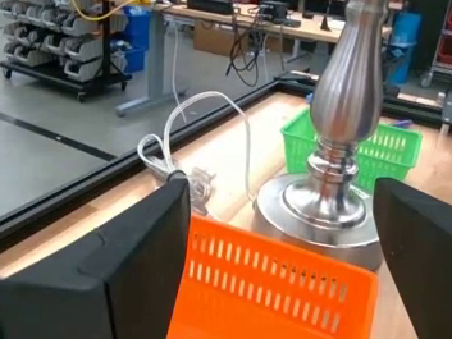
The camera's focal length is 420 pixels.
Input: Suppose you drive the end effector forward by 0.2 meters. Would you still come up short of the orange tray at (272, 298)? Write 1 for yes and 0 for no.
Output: 0
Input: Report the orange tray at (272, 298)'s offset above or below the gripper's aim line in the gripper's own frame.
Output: down: 0.161 meters
